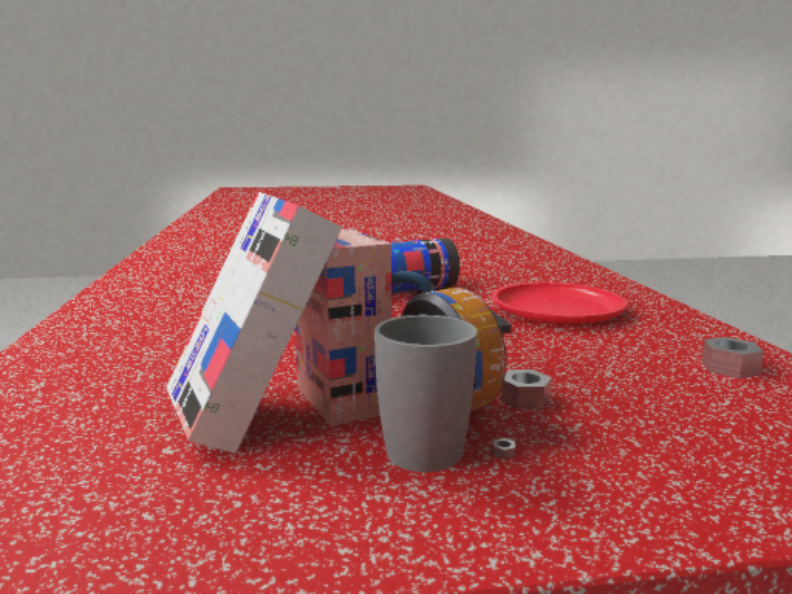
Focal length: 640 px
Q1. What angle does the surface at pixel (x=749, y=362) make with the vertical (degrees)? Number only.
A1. 1

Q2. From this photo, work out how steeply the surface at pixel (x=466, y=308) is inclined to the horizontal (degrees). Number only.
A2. 30

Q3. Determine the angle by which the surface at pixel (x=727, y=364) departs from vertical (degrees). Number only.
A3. 0

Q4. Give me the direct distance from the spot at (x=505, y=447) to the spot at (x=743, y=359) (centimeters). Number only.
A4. 24.2

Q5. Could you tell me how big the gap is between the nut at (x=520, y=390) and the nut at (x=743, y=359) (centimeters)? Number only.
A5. 15.1

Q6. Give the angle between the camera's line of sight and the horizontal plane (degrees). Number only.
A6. 15

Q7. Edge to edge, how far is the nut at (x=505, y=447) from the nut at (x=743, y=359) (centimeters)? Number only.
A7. 22.4

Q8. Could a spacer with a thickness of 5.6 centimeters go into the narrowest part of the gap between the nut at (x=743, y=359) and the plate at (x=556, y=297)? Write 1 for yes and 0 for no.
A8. 1

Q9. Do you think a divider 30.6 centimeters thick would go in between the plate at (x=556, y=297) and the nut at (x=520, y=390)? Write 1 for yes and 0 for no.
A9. 0

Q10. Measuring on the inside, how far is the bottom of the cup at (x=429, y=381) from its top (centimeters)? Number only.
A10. 7.3

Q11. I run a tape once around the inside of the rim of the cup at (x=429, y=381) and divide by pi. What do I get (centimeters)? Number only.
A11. 5.4

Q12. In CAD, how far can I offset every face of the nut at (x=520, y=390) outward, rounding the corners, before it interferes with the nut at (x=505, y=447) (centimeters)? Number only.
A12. 6.0

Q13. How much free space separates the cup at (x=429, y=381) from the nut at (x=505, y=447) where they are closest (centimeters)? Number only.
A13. 1.8

